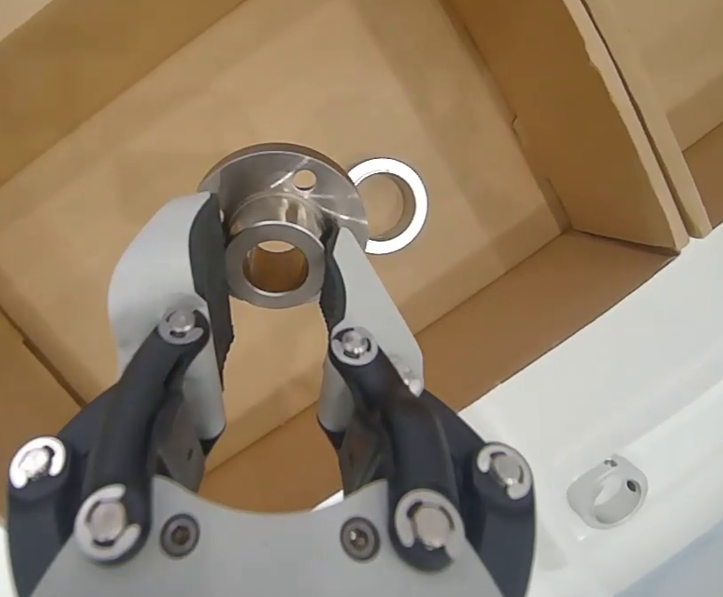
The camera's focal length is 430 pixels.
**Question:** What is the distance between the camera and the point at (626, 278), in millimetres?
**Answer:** That's 217 millimetres.

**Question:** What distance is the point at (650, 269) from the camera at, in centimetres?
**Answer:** I'd say 21.3 centimetres.

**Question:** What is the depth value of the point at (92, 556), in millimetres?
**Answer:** I'd estimate 53 millimetres.

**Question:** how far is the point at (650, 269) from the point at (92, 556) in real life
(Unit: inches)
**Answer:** Just about 9.2 inches.

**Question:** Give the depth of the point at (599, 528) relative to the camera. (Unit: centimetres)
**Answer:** 33.2 centimetres.

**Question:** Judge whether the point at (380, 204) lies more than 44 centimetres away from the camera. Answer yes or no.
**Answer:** No

